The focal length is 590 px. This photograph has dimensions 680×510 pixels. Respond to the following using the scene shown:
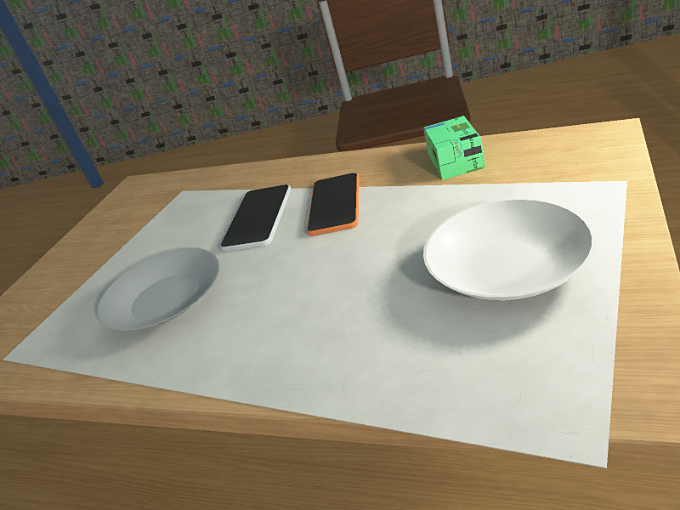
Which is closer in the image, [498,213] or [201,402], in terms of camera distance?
[201,402]

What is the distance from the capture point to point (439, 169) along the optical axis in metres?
0.807

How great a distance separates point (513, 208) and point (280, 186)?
0.373 metres

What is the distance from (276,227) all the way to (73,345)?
0.964ft

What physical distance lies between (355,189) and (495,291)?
0.986 feet

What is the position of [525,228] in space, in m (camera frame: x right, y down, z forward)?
(0.205, -0.030, 0.649)

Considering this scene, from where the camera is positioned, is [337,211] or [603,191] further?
[337,211]

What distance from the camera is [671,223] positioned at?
1.887 meters

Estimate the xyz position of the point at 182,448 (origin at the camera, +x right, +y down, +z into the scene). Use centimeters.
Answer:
(-44.2, 54.2, 165.0)

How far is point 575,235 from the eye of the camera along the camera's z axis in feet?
1.970

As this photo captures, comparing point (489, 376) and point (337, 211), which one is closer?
point (489, 376)

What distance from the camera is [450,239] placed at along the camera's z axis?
65.5cm

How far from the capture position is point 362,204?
80.4 cm

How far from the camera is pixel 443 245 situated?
64.7 centimetres

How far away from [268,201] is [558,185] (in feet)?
1.310

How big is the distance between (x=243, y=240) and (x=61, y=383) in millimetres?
278

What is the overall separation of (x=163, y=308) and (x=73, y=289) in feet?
0.629

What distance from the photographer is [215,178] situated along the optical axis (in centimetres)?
100.5

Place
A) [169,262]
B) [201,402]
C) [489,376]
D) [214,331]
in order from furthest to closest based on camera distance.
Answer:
[169,262]
[214,331]
[201,402]
[489,376]

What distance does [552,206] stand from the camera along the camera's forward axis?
0.634 meters

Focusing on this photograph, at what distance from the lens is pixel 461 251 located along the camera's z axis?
0.649m

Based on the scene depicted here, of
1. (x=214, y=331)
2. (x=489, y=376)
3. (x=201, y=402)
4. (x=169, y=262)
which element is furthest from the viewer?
(x=169, y=262)

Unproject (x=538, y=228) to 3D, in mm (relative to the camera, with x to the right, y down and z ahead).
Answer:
(216, -29, 641)
